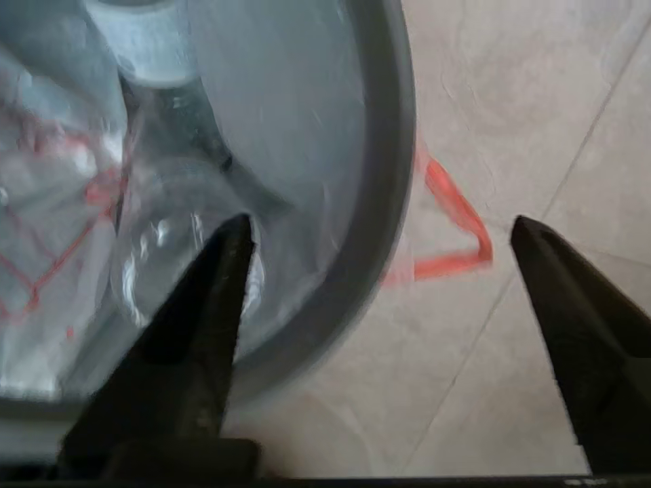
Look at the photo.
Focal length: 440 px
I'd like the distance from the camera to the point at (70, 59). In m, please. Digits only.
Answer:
0.242
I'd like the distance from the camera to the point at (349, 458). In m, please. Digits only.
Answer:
0.621
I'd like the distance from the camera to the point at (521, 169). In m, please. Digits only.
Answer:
0.421
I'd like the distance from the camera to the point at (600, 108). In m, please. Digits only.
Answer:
0.392
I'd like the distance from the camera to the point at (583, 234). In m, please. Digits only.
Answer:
0.457
